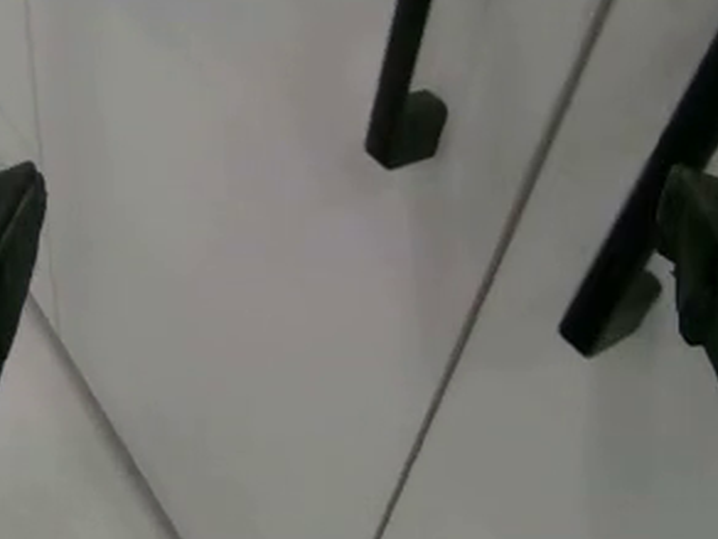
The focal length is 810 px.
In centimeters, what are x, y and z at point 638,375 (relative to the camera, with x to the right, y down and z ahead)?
(6.7, 2.5, 20.1)

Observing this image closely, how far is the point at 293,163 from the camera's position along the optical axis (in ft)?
1.031

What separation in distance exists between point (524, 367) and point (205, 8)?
0.672ft

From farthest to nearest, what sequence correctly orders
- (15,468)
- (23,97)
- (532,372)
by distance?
(15,468)
(23,97)
(532,372)

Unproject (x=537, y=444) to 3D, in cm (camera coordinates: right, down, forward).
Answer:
(5.2, 5.1, 24.4)

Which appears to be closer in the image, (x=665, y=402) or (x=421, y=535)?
(x=665, y=402)

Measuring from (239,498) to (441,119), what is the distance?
347mm

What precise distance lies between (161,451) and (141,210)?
0.740 feet

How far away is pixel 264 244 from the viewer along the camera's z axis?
0.359 meters

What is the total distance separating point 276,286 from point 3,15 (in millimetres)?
368

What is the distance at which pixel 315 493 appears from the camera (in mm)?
401

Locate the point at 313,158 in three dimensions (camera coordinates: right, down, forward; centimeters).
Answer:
(-1.8, -4.2, 30.0)

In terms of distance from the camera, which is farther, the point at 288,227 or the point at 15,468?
the point at 15,468

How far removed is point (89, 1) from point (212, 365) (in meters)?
0.223

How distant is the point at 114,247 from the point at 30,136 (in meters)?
0.150

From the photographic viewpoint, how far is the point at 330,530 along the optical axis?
39.8 cm

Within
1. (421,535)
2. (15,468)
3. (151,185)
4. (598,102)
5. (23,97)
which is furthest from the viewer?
(15,468)

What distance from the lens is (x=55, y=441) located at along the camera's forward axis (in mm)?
774

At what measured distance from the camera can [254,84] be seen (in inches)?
12.58

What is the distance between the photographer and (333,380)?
1.139 feet

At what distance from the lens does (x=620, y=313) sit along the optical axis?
17.6 cm

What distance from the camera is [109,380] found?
670mm

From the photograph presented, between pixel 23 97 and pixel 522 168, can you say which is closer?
pixel 522 168
